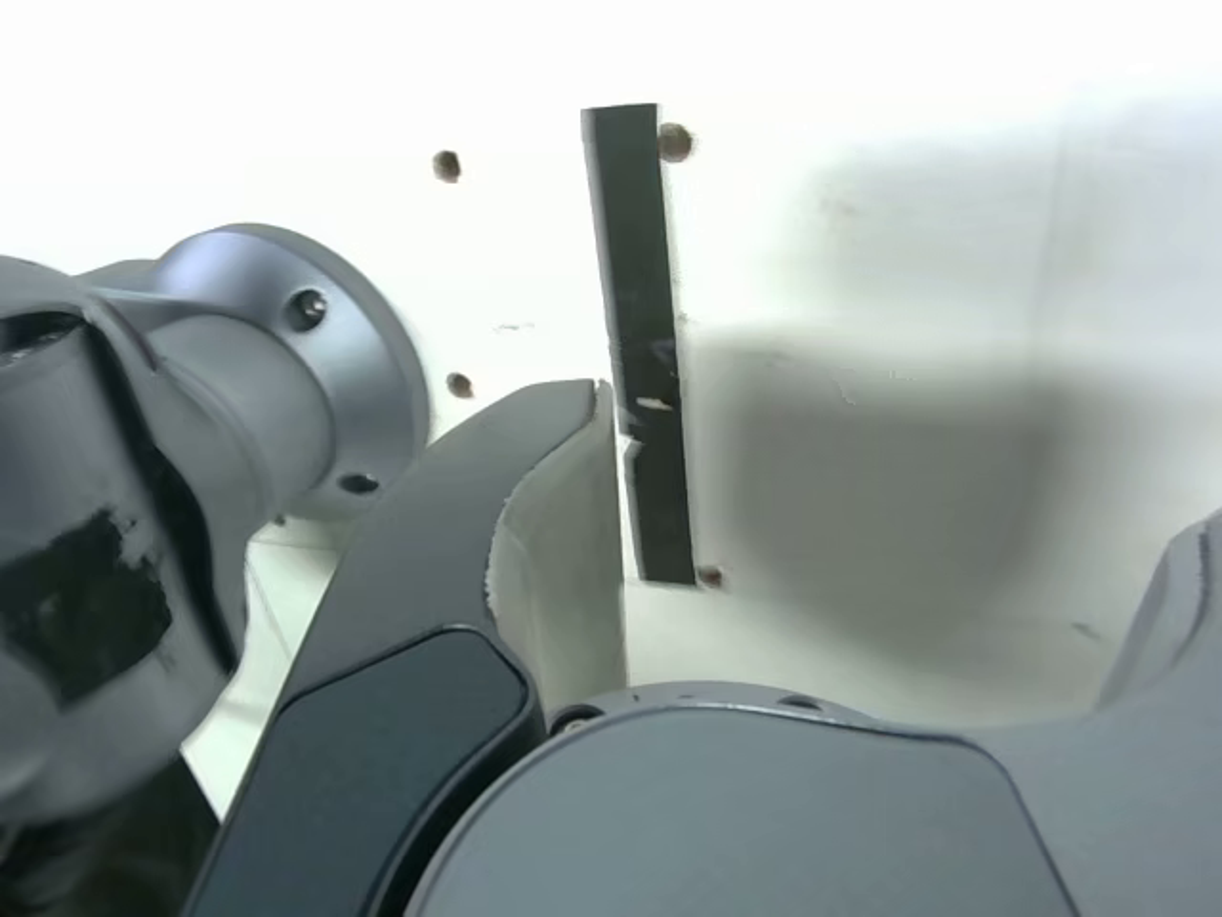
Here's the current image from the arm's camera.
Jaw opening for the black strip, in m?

0.019

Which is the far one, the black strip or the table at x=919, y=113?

black strip

